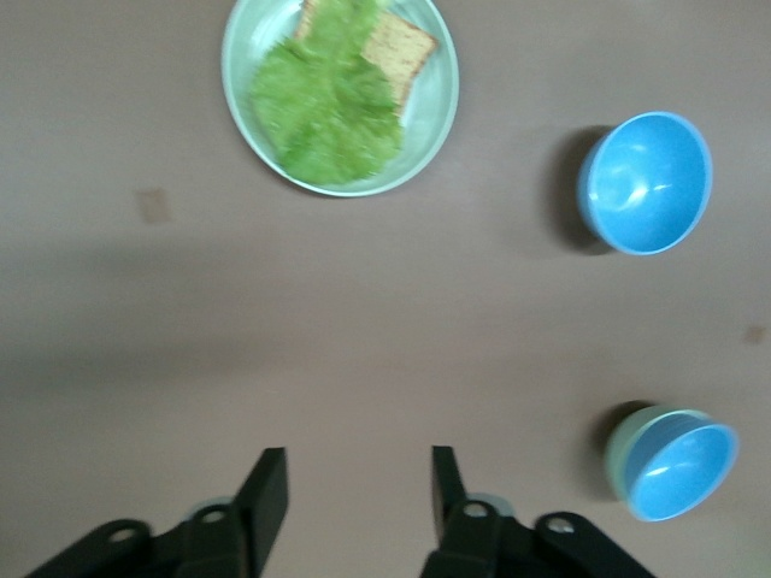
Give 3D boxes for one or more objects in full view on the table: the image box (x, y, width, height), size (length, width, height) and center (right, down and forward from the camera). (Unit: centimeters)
light green bowl: [605, 405, 102, 97], [13.1, 4.4, 4.9], [28.9, 17.0, 53.1] cm

